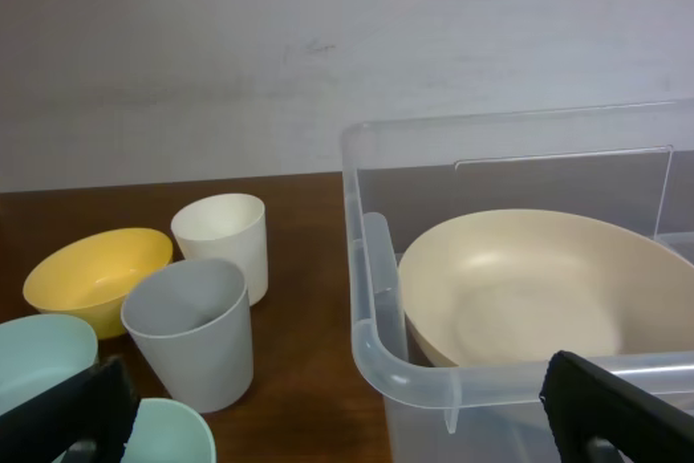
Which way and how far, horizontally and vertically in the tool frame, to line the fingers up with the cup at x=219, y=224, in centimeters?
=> Left by 10.9 cm, down by 9.4 cm.
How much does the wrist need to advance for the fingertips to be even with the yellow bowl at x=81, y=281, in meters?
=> 0.264 m.
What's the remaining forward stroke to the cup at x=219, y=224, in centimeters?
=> 26.8 cm.
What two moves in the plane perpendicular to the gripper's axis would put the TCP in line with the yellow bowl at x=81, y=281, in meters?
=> Left by 0.246 m, down by 0.151 m.
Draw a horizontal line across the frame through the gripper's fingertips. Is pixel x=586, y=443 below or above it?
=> Below.
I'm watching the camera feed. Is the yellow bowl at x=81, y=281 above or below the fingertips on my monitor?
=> Above.
